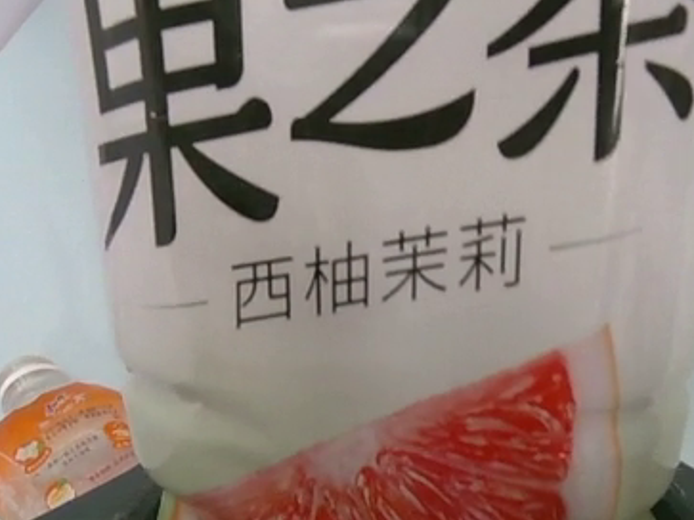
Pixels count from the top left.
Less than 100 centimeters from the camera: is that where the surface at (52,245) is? Yes
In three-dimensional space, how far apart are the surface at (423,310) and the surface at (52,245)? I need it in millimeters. Around 409 millimeters
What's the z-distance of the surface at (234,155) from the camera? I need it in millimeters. Around 77 millimeters
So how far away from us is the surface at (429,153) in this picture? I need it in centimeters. Around 7.4 centimeters
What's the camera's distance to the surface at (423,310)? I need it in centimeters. Around 7.7 centimeters
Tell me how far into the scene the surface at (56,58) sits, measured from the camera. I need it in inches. Around 21.0 inches
